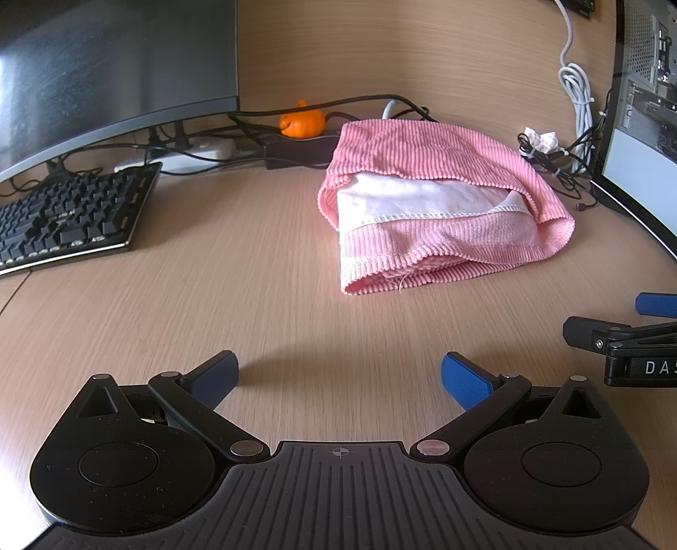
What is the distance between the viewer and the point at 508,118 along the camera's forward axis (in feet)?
1.256

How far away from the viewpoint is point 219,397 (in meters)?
0.118

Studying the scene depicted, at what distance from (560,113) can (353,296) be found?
474mm

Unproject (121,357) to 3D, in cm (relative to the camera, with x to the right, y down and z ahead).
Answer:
(-13.0, 4.5, 15.1)

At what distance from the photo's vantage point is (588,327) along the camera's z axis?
0.464ft

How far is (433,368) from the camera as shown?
15.5 cm

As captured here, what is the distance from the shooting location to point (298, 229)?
256 millimetres

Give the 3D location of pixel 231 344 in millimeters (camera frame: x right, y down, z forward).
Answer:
(-60, 35, 165)

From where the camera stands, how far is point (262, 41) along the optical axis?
320 millimetres

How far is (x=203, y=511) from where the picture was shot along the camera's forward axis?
0.040 meters

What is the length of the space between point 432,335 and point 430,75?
36.9 centimetres

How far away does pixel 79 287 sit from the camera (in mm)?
195

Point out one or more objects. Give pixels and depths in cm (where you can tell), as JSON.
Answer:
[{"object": "pink ribbed garment", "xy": [432, 198], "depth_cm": 20.2}, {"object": "bare desk", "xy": [178, 304], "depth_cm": 18.7}, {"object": "keyboard", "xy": [64, 219]}]

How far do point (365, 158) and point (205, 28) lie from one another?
0.216m

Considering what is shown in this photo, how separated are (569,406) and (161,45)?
40.2 centimetres

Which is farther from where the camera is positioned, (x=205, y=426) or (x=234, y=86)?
(x=234, y=86)

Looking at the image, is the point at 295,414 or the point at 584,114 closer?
the point at 295,414

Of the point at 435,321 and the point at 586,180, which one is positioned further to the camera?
the point at 586,180
